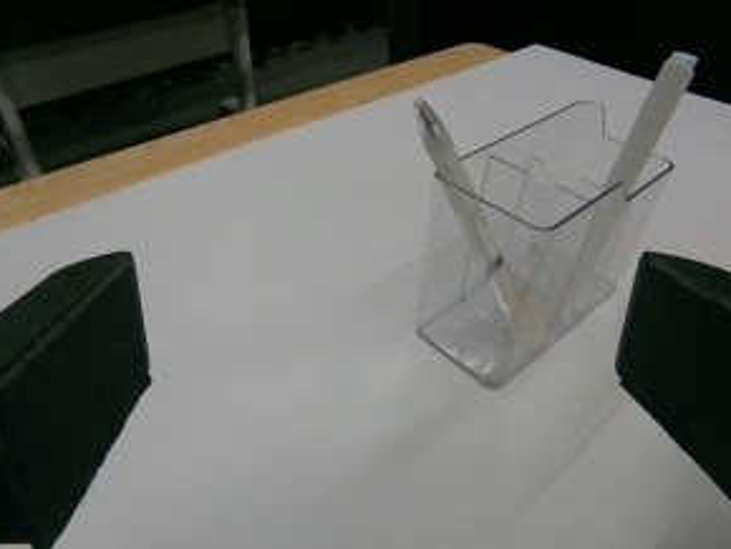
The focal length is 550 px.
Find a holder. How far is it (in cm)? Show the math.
Pixel: (538, 172)
Edges: (434, 345), (604, 135)
Span in the image = √((604 − 434)² + (345 − 135)²) = 270 px
Physical span ≈ 15.3 cm
Depth = focal length × physical span / span in the image = 550 × 15.3 / 270 = 31.2 cm
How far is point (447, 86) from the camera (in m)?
0.582
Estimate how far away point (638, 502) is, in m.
0.240
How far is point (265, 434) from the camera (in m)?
0.267
